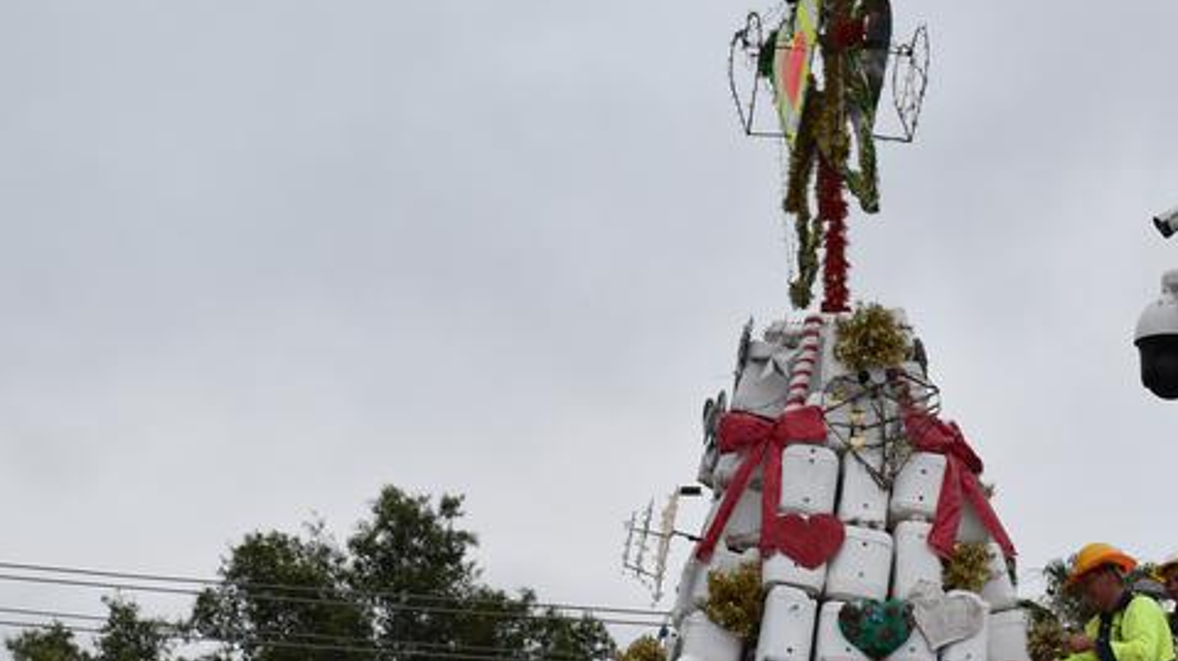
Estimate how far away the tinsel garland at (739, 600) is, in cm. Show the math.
Opposite edges: (741, 561), (742, 639)
Physical size: about 37.0 cm
Apparent size = sqrt((742 - 741)^2 + (639 - 561)^2) = 78 px
Focal length: about 2980 px
Distance from the camera = focal length * physical size / apparent size = 2980 * 37.0 / 78 = 1413.6 cm
